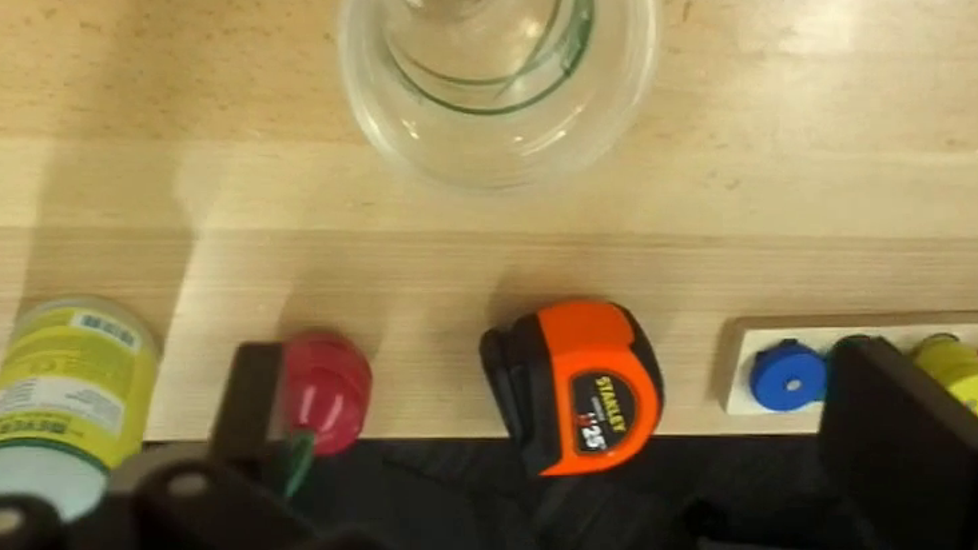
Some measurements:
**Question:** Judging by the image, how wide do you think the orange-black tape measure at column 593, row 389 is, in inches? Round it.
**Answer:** 3

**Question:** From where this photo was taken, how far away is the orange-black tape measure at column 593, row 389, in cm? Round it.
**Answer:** 45

